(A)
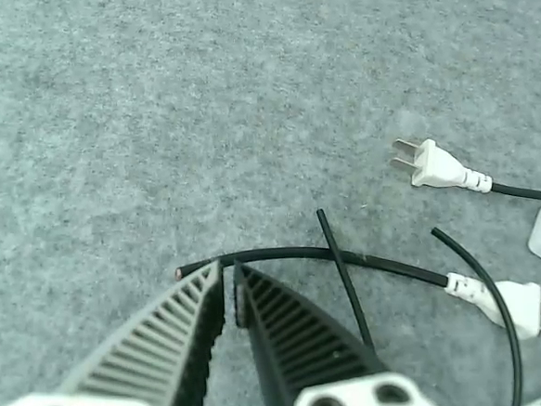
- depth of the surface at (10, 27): 22.9cm
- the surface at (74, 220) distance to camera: 18.4cm
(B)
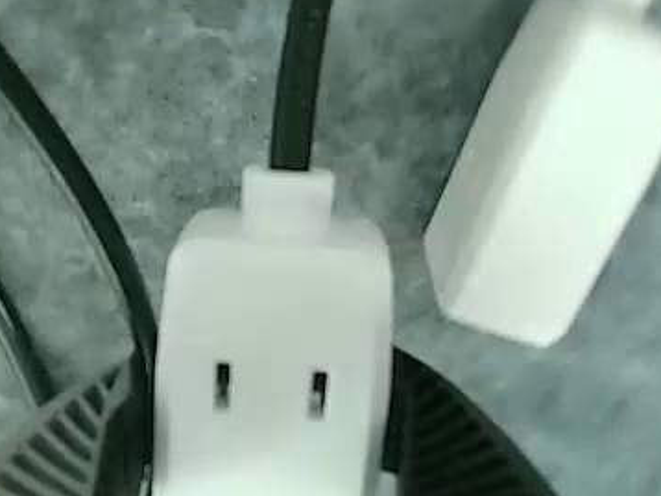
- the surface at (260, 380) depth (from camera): 10.7cm
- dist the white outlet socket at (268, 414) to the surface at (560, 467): 9.8cm
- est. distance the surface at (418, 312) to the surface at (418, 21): 5.5cm
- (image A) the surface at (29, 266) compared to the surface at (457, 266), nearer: the surface at (29, 266)
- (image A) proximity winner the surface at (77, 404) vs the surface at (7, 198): the surface at (77, 404)
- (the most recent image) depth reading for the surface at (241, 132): 14.2cm
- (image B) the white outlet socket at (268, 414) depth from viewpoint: 10.8cm
